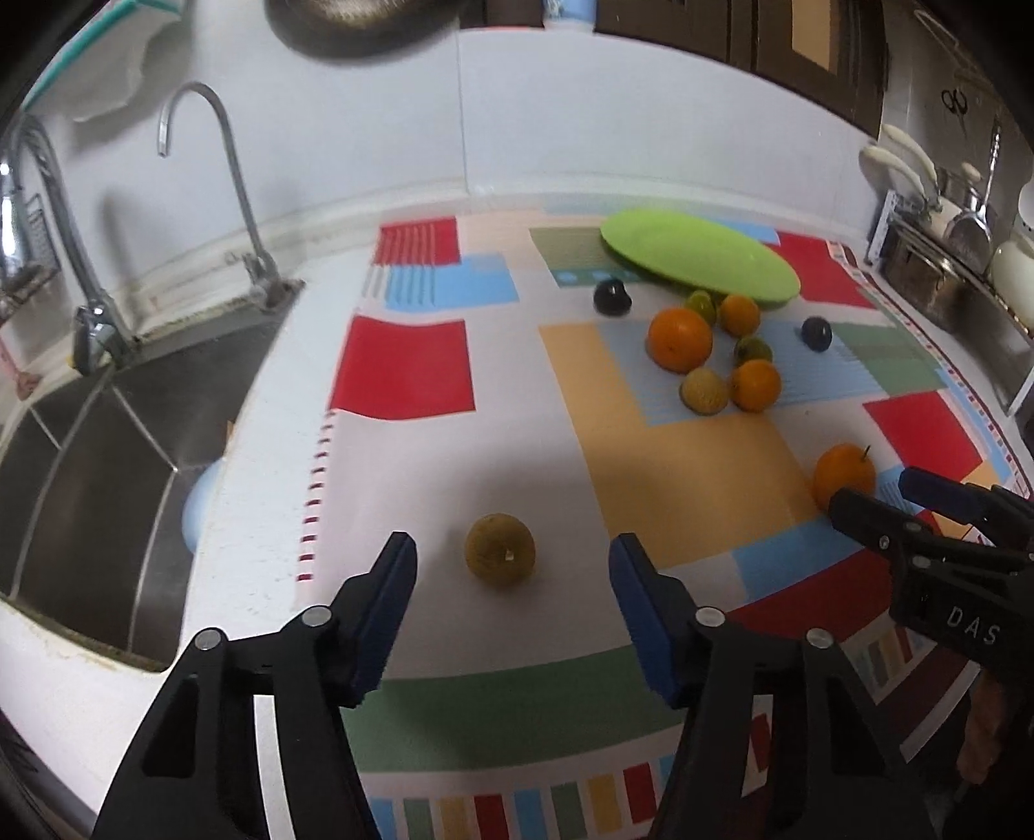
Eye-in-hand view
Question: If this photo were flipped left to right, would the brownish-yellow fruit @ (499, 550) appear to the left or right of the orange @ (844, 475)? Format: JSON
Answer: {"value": "right"}

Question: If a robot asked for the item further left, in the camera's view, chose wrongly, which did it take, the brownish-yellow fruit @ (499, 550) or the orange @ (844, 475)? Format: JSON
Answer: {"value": "the orange"}

